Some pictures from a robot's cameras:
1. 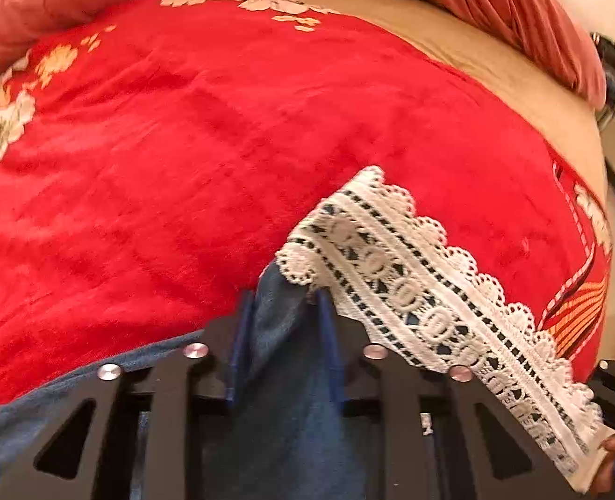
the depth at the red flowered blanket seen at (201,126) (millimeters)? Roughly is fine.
Roughly 152 millimeters from the viewpoint.
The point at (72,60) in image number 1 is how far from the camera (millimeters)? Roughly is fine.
It's roughly 187 millimeters from the lens.
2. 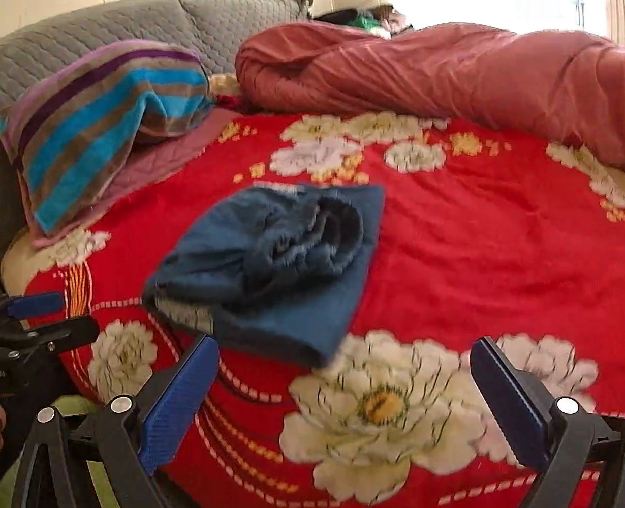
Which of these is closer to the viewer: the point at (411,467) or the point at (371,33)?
The closer one is the point at (411,467).
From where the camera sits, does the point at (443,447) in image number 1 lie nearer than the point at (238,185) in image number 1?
yep
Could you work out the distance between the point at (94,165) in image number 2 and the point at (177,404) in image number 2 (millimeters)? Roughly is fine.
~626 millimeters
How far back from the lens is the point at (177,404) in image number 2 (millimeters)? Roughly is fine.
Approximately 82 millimeters.
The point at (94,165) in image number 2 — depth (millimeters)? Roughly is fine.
About 503 millimeters.
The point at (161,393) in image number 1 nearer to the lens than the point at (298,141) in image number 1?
yep
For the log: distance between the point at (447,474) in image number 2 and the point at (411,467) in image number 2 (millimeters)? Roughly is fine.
Around 22 millimeters.
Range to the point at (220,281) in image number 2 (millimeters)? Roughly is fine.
It's roughly 233 millimeters from the lens.
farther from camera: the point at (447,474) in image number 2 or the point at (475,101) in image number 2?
The farther one is the point at (475,101) in image number 2.
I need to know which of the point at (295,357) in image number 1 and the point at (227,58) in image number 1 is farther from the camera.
The point at (227,58) in image number 1 is farther.
